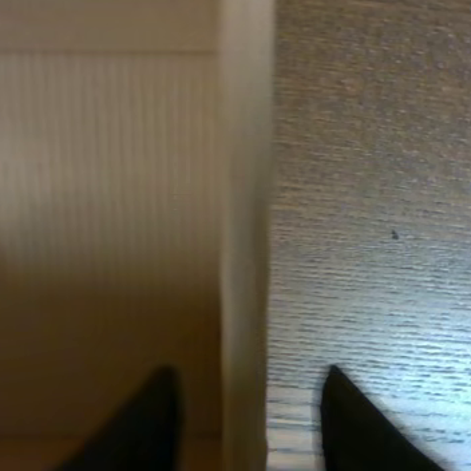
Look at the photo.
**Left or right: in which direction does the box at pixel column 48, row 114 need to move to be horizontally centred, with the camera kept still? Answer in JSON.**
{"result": "right"}

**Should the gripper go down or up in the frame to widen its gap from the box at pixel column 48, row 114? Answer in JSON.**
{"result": "down"}

